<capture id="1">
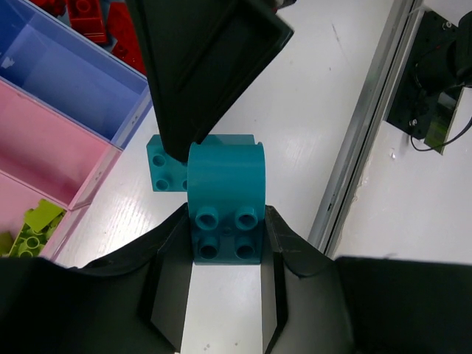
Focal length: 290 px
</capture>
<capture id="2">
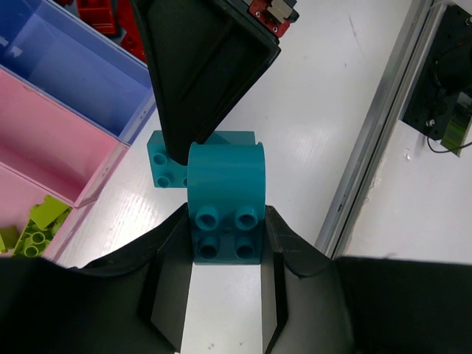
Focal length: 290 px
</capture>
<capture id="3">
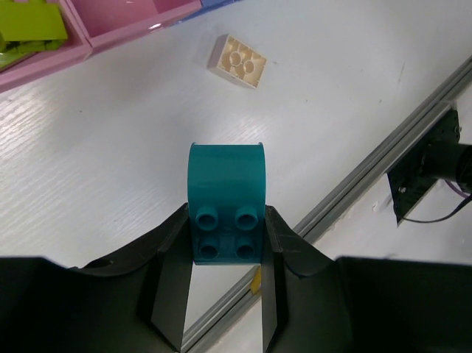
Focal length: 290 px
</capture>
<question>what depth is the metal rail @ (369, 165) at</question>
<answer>That's 17.1 in.</answer>
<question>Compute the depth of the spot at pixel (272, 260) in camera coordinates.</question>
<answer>3.2 in.</answer>
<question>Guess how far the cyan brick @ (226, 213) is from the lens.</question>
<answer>Depth: 4.8 in.</answer>
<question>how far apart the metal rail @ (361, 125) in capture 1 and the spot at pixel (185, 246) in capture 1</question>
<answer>Around 15.7 in.</answer>
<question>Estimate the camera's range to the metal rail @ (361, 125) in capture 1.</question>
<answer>The camera is 17.2 in from the metal rail @ (361, 125) in capture 1.</answer>
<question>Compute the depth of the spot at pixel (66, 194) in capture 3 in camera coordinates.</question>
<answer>Roughly 9.4 in from the viewpoint.</answer>
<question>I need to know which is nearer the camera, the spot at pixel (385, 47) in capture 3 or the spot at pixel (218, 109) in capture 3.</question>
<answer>The spot at pixel (218, 109) in capture 3 is nearer the lens.</answer>
